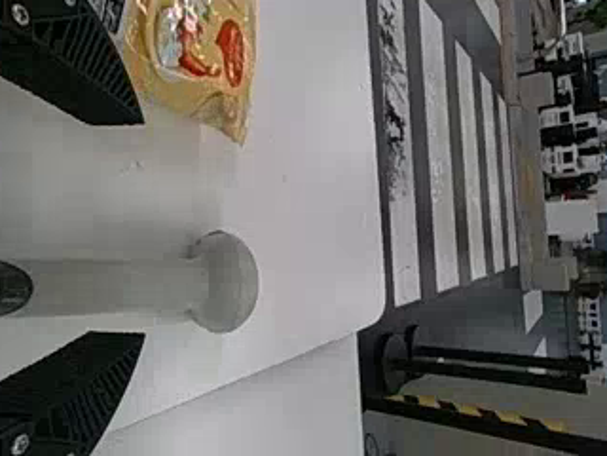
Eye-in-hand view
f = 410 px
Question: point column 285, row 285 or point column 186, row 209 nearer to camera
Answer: point column 186, row 209

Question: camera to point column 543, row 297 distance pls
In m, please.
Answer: 7.70

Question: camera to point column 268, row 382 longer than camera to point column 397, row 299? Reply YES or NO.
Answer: NO

